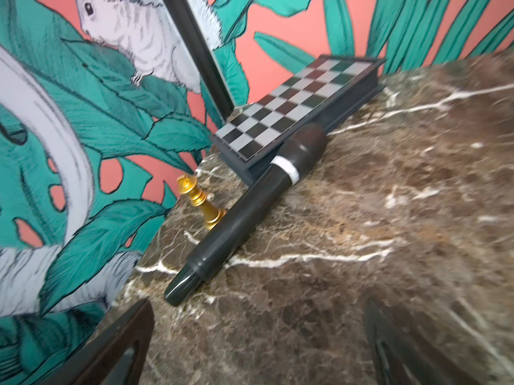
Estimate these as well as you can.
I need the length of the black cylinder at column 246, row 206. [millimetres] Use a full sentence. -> The actual length of the black cylinder at column 246, row 206 is close to 233 mm.
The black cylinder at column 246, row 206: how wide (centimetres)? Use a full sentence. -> The physical width of the black cylinder at column 246, row 206 comes out to 3.2 cm.
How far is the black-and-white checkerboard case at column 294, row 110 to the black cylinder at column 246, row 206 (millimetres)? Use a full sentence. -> Measured in 3D, the distance from the black-and-white checkerboard case at column 294, row 110 to the black cylinder at column 246, row 206 is 155 mm.
